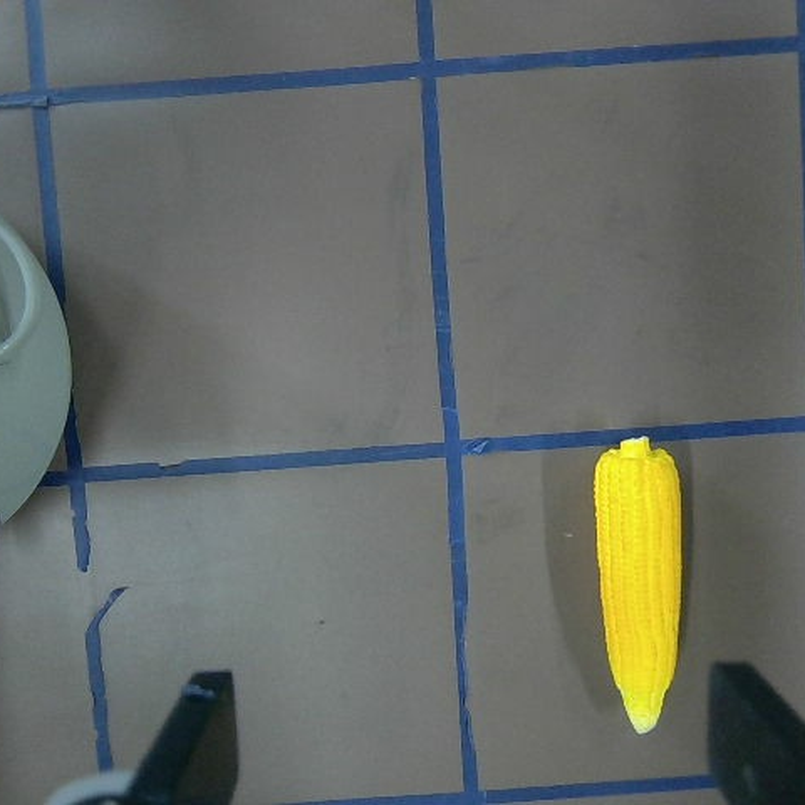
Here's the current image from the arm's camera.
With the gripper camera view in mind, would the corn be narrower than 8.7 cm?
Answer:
yes
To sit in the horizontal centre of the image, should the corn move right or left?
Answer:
left
